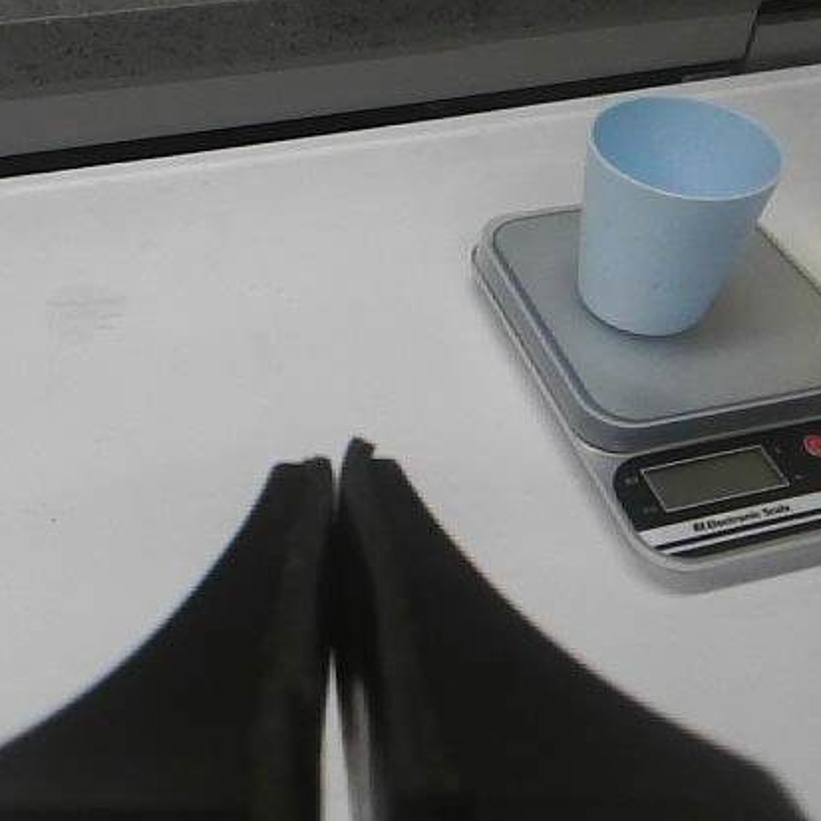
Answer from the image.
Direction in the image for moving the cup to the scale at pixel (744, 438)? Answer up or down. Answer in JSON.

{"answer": "down"}

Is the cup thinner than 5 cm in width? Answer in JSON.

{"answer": false}

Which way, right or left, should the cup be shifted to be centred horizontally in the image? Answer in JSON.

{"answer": "left"}

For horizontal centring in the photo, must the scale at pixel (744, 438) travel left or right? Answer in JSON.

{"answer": "left"}

